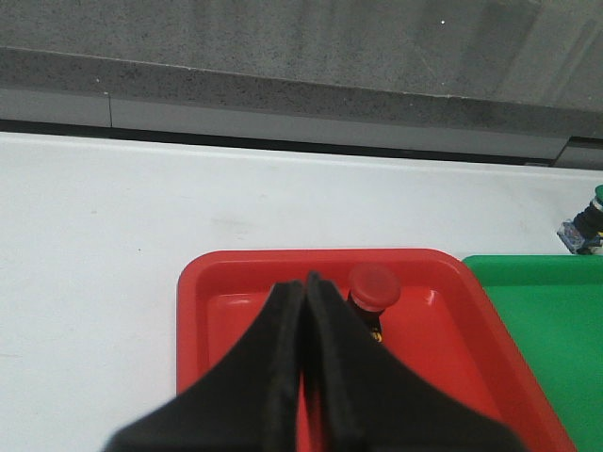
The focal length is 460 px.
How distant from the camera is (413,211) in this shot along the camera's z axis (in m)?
0.529

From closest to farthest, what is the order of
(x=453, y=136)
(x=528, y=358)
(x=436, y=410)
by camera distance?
(x=436, y=410)
(x=528, y=358)
(x=453, y=136)

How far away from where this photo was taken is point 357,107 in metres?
0.544

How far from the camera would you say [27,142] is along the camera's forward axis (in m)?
0.491

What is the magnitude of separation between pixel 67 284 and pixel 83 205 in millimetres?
94

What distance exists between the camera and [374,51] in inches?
24.08

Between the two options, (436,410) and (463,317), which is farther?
(463,317)

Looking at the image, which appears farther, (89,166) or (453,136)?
(453,136)

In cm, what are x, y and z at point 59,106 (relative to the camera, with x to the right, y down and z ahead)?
(-25.6, -10.4, 49.3)

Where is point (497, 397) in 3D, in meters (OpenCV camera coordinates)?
(0.152, 0.150, 0.363)

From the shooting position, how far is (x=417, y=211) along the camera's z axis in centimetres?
53.1

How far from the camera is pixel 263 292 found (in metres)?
0.405

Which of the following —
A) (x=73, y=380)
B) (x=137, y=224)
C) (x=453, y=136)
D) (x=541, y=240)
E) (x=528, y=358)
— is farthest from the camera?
(x=453, y=136)

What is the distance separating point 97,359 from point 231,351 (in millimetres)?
297

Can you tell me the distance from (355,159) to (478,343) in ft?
0.891

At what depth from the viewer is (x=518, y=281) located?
1.534 ft

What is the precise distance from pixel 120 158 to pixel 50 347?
0.226 metres

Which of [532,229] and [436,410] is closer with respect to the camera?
[436,410]

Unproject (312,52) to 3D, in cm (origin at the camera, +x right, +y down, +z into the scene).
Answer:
(1.2, -18.9, 57.2)

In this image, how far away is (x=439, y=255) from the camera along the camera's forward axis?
440 mm

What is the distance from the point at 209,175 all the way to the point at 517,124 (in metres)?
0.399

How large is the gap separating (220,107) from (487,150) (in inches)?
14.61

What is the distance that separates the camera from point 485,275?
45.4 centimetres
